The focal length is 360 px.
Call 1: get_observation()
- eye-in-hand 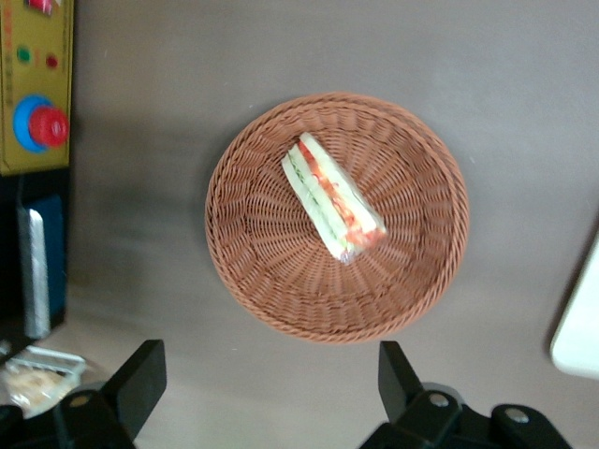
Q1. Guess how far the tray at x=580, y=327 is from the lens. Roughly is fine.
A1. 473 mm

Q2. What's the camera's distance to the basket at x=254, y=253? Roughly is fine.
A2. 473 mm

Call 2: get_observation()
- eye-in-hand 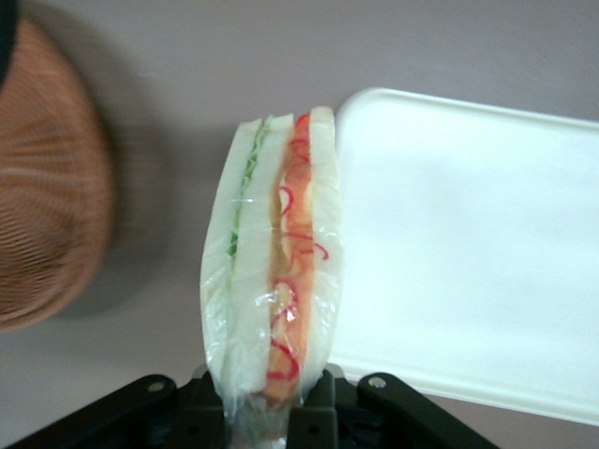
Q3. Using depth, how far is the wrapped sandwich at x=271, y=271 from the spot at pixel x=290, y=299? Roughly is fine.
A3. 11 mm

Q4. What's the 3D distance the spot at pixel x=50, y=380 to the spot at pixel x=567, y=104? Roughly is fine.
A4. 570 mm

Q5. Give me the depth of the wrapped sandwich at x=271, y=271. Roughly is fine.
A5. 113 mm

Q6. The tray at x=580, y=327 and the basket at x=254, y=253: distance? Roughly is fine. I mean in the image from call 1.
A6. 438 mm

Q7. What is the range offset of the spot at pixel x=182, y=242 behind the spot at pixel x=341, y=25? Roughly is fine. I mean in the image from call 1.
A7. 99 mm

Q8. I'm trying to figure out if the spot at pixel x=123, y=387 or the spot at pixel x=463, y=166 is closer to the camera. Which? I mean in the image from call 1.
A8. the spot at pixel x=123, y=387

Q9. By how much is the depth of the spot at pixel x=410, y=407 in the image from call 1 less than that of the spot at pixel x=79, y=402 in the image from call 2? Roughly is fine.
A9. 311 mm

